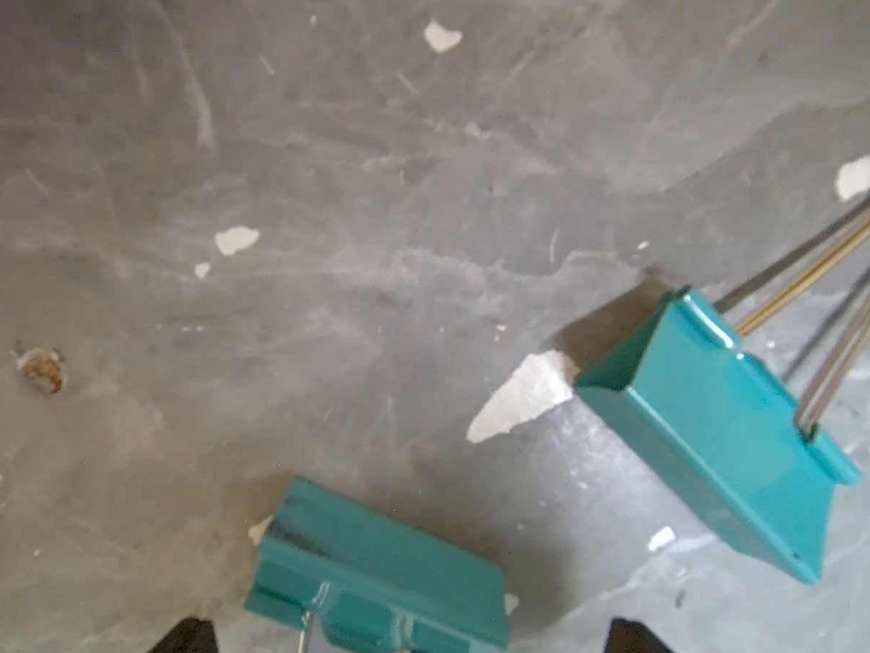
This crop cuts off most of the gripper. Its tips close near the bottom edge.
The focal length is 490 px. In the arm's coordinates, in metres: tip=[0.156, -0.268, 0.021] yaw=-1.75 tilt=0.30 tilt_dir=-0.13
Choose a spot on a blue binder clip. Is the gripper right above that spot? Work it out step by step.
Blue binder clip: pixel (690, 399)
Going straight down, the gripper lands at: (401, 629)
Offset right in the image ≈ 0.052 m
Offset up in the image ≈ 0.047 m
Image right, in the arm's axes = (cos(yaw), sin(yaw)) = (cos(-1.75), sin(-1.75)) = (-0.178, -0.984)
Image up, in the arm's axes = (-sin(yaw), cos(yaw)) = (0.984, -0.178)
Move = offset right × image right + offset up × image up = 0.052 × (-0.178, -0.984) + 0.047 × (0.984, -0.178) = (0.037, -0.060) m
Target = tip + move = (0.156, -0.268) + (0.037, -0.060) = (0.193, -0.328) m
Distance to move = √(0.037² + (-0.060)²) = 0.070 m
Lined up (within 0.02 m)? 0.070 ≥ 0.02, so no
